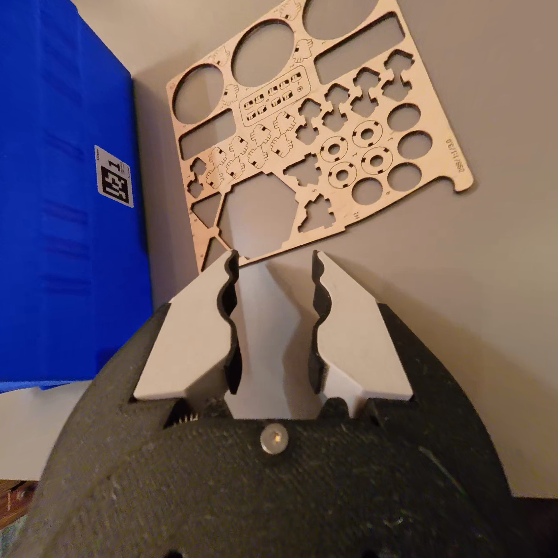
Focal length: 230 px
Operator: How far is the point at [333, 222] from where the picture was taken?
Robot: 152 mm
Operator: What's farther from the viewpoint: the point at [150, 80] or the blue plastic bin near [60, 211]?
Robot: The point at [150, 80]
Operator: What is the distance between the camera and the point at [402, 106]?
Robot: 144 mm
Operator: Which is further into the scene, the point at [432, 185] or the point at [127, 55]?
Robot: The point at [127, 55]
Operator: Find the distance between the point at [116, 20] and the camera.
Robot: 255 mm
